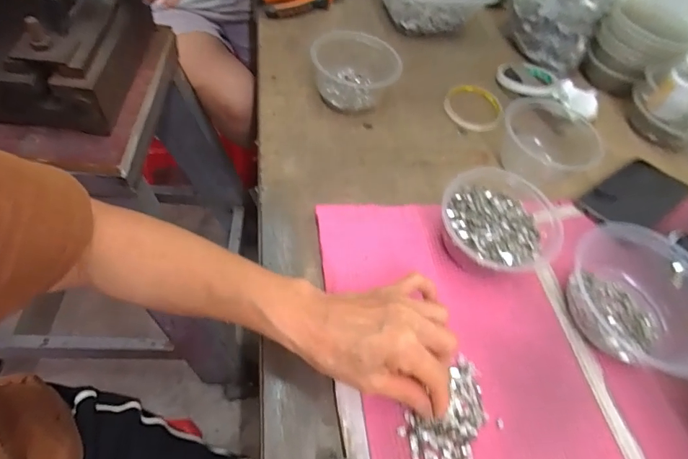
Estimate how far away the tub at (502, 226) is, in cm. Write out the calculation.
Endpoints: (441, 220), (561, 221)
Real span ≈ 12.2 cm
Span in the image = √((561 − 441)² + (221 − 220)²) = 120 px
Focal length ≈ 430 px
Distance = focal length × real span / span in the image = 430 × 12.2 / 120 = 43.7 cm
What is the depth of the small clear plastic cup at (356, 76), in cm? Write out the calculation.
Endpoints: (313, 70), (402, 70)
Real span ≈ 11.7 cm
Span in the image = 402 − 313 = 89 px
Distance = focal length × real span / span in the image = 430 × 11.7 / 89 = 56.5 cm
